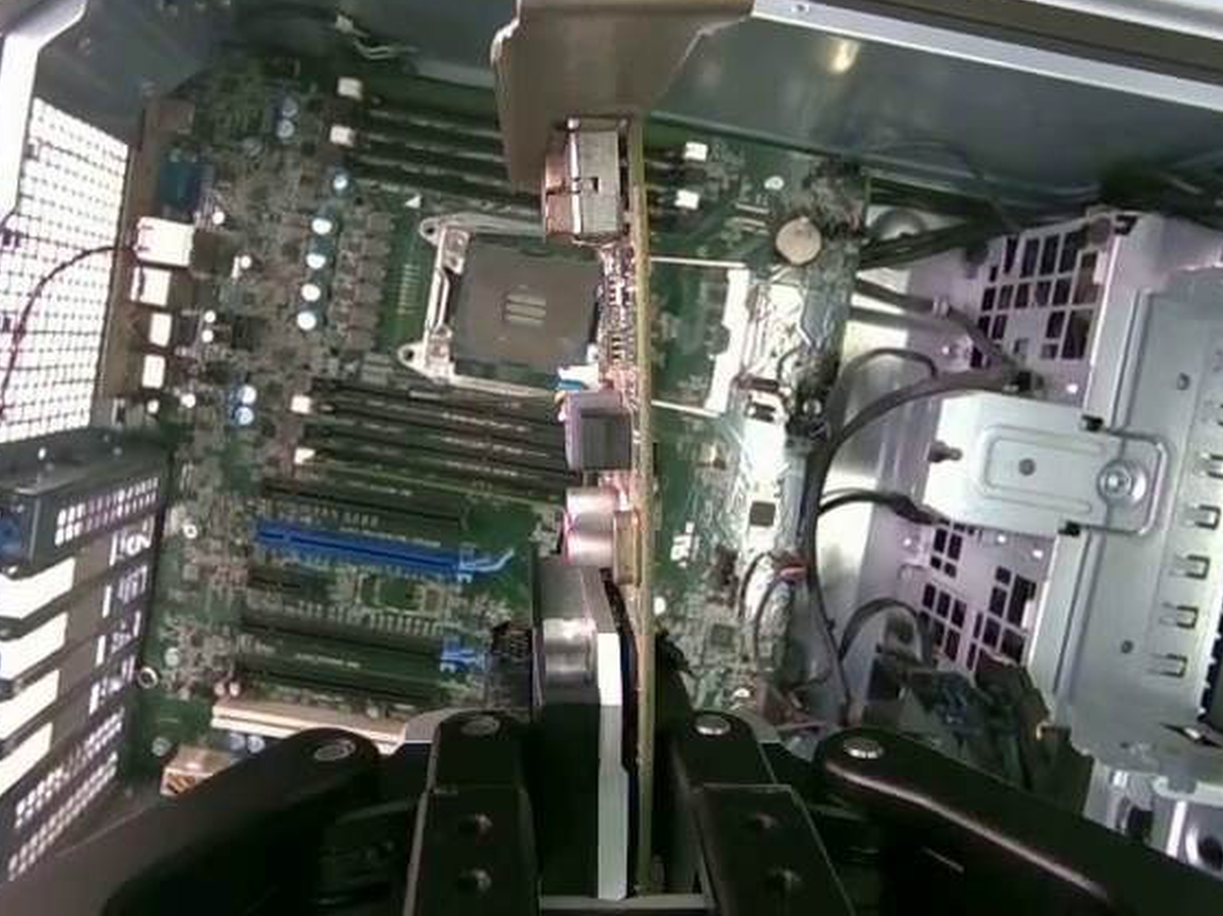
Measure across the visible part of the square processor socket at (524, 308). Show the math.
Real span ≈ 4.8 cm
Endpoints: (515, 364), (533, 256)
Span in pixels = √((533 - 515)² + (364 - 256)²) = 109 px
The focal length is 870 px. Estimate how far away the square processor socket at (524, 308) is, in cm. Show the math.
Depth = focal length × real span / span in pixels = 870 × 4.8 / 109 = 38.3 cm
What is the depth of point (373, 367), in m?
0.379
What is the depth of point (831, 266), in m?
0.383
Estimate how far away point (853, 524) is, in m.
0.402
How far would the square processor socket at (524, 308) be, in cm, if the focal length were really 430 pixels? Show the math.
Depth = focal length × real span / span in pixels = 430 × 4.8 / 109 = 18.9 cm
